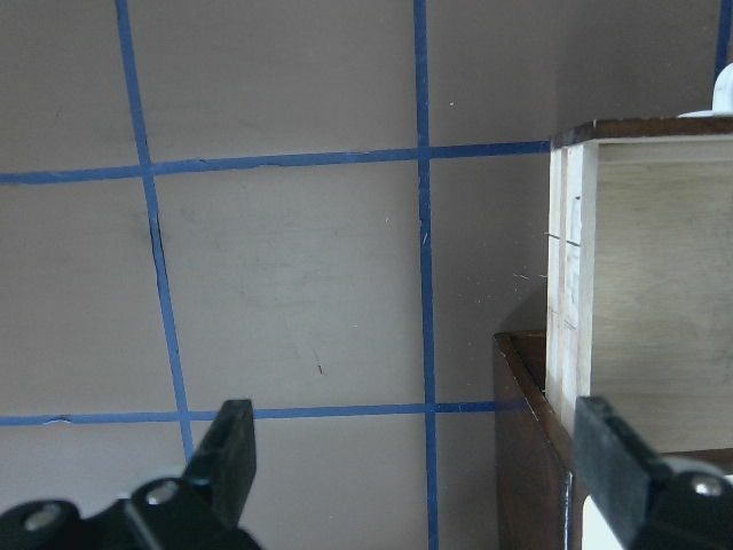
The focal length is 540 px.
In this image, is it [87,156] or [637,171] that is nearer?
[637,171]

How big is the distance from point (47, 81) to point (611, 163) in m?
0.446

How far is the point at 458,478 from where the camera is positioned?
52.5 cm

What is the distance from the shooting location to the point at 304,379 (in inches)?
19.89

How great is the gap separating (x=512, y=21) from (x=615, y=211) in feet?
0.607

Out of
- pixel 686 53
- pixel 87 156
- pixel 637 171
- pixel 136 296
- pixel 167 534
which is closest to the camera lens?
pixel 167 534

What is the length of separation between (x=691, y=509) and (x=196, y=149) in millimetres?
445

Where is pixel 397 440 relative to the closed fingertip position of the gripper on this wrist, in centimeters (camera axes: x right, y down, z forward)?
(1.0, 12.3, 35.8)

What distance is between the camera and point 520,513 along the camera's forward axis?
417 mm

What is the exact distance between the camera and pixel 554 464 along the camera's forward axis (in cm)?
30.9

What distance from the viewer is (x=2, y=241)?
1.579 feet

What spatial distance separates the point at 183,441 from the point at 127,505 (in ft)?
1.547

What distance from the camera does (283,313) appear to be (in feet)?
1.607

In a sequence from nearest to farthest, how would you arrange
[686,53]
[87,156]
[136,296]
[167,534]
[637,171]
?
[167,534] < [637,171] < [686,53] < [87,156] < [136,296]

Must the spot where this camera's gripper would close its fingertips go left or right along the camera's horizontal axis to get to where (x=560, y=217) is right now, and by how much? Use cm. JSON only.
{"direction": "right", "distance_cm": 10.3}

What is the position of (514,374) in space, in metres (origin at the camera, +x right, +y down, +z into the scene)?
(0.106, 0.077, 0.408)

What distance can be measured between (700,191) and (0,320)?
589 millimetres

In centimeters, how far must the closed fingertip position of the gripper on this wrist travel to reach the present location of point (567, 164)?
21.4

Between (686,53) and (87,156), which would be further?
(87,156)

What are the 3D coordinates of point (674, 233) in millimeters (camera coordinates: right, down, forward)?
(192, -26, 344)

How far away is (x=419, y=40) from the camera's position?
43.0 cm

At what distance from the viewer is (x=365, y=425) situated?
51.4 centimetres

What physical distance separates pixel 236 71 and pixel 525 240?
0.281 m

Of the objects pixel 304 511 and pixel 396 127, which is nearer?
pixel 396 127

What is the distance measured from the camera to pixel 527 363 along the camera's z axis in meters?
0.432

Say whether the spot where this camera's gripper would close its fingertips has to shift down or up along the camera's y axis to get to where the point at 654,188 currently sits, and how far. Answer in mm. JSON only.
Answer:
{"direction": "up", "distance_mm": 93}

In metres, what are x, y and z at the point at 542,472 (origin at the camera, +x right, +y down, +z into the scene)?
(0.106, 0.127, 0.341)
